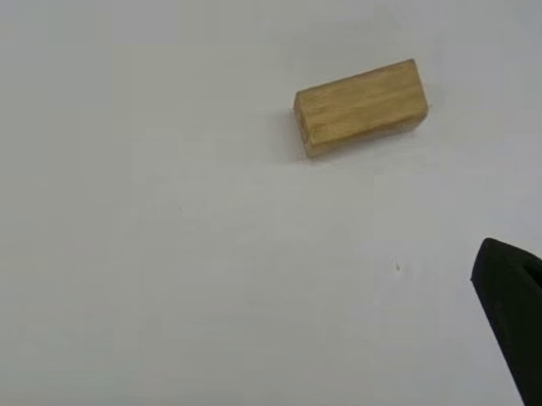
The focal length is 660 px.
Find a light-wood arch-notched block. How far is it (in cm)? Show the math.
Position in the image: (361, 106)
Endpoints: (298, 127), (424, 89)
Size in pixels = sqrt((424 - 298)**2 + (127 - 89)**2) = 132 px
Actual size ~ 6.4 cm
Distance from the camera = focal length * actual size / size in pixels = 660 * 6.4 / 132 = 32.0 cm
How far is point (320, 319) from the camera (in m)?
0.36
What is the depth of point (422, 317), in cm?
35.0
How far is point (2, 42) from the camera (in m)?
0.38
